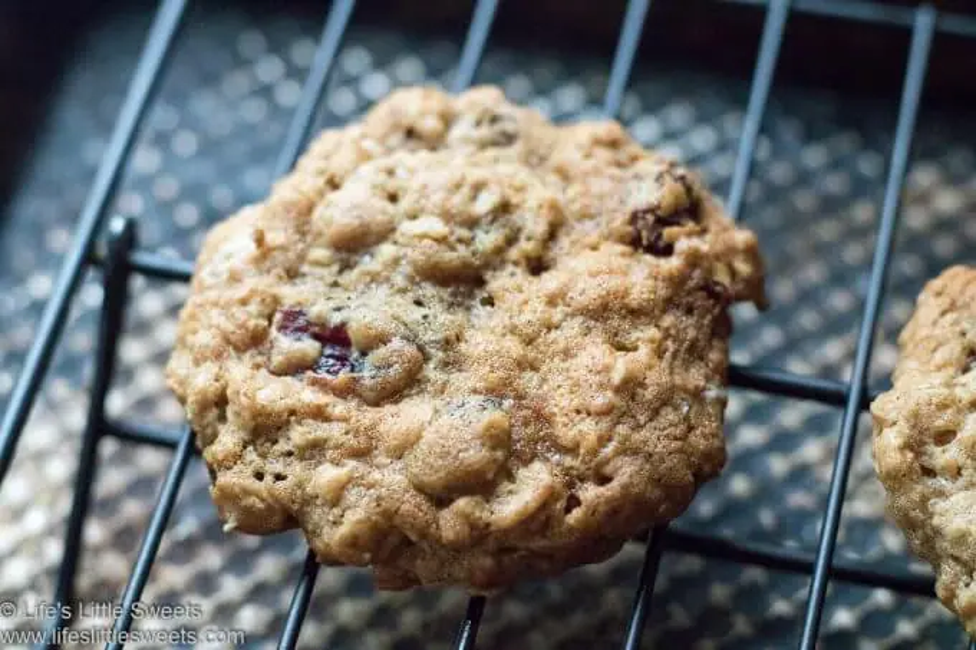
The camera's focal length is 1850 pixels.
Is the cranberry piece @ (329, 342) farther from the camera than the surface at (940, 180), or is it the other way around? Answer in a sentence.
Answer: From the camera's viewpoint, the farther of the cranberry piece @ (329, 342) and the surface at (940, 180) is the surface at (940, 180).
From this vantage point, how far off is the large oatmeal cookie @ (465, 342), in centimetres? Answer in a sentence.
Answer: Looking through the camera, the large oatmeal cookie @ (465, 342) is about 24.0 centimetres away.
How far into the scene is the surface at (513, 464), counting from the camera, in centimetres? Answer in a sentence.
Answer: The z-distance from the camera to the surface at (513, 464) is 23.1 centimetres.
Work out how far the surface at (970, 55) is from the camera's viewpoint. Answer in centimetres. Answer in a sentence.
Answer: From the lens, the surface at (970, 55) is about 31.8 centimetres away.
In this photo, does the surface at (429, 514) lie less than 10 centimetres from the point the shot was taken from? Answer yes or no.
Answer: no
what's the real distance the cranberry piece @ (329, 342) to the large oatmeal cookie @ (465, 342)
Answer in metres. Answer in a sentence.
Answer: The vector from the cranberry piece @ (329, 342) to the large oatmeal cookie @ (465, 342) has a length of 0.018 metres.
